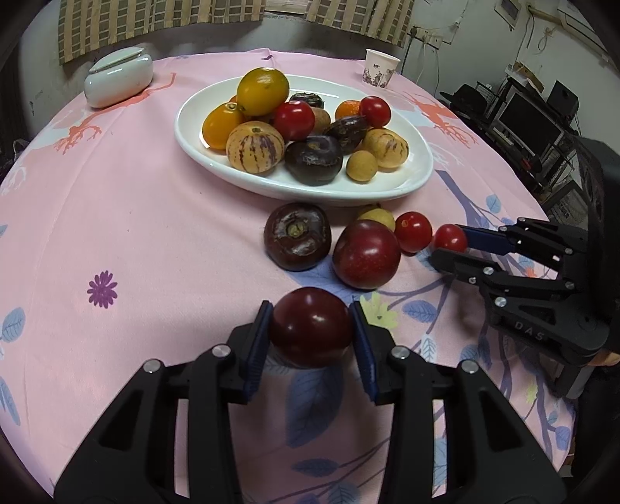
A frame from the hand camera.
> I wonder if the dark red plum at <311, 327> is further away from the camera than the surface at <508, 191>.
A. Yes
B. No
B. No
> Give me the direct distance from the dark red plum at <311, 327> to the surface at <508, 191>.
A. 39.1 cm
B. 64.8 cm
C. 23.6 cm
A. 39.1 cm
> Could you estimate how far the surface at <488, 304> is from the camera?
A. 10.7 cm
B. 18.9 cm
A. 10.7 cm
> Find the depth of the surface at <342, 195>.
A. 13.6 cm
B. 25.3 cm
A. 13.6 cm
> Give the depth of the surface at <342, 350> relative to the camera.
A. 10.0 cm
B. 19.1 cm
A. 10.0 cm
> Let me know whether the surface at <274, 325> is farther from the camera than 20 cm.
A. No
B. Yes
A. No
